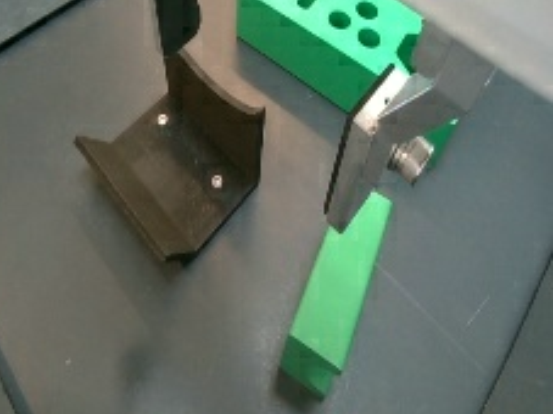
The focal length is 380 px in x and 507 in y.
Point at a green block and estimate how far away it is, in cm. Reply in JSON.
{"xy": [320, 337], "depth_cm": 22.7}
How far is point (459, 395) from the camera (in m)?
0.268
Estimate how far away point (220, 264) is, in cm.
31.1
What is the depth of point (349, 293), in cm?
23.8
